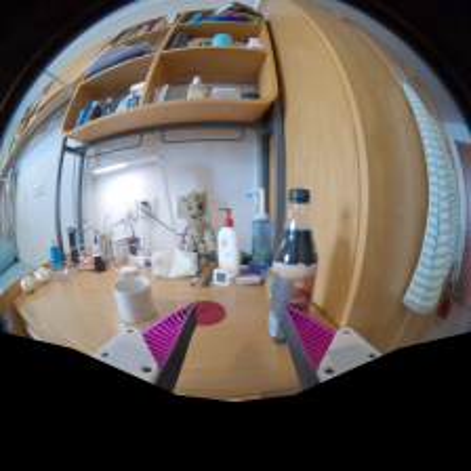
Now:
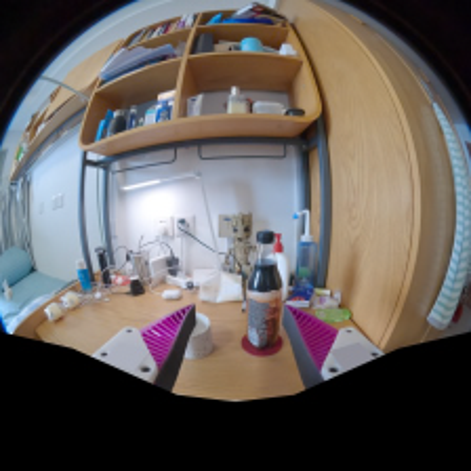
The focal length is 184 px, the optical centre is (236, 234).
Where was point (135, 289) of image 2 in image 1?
[98, 265]
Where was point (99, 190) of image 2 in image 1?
[75, 175]
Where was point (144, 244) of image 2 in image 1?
[110, 226]
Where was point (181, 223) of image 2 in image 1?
[144, 205]
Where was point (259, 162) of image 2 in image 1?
[220, 147]
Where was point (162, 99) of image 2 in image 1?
[134, 90]
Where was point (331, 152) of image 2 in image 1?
[285, 132]
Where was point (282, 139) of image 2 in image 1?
[241, 124]
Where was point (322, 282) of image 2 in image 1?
hidden
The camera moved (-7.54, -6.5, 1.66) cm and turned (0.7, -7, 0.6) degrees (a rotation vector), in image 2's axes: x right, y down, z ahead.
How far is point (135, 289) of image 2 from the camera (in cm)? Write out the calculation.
Match in image 1: (98, 265)
Lens distortion: too large to triangulate
Depth: about 53.7 cm
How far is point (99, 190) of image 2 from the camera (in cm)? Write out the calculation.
Match in image 1: (75, 175)
Lens distortion: too large to triangulate
Depth: about 67.3 cm
